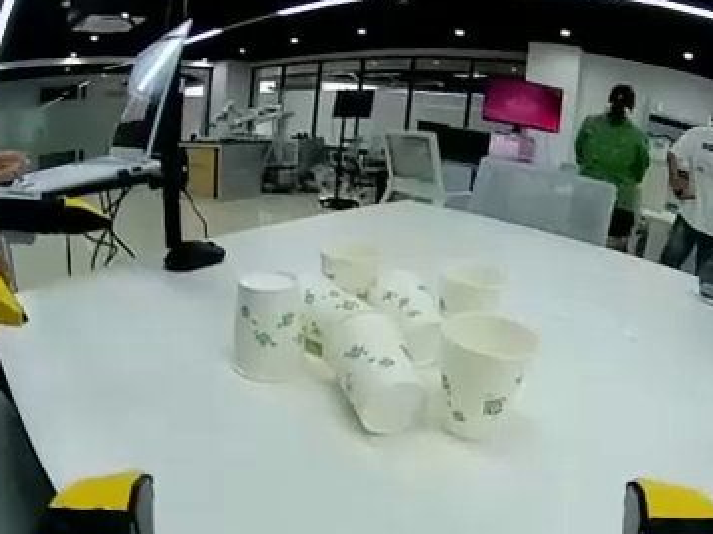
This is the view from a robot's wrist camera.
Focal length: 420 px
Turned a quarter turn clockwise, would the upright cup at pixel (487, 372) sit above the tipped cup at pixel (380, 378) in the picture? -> No
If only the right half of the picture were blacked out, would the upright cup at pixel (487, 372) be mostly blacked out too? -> Yes
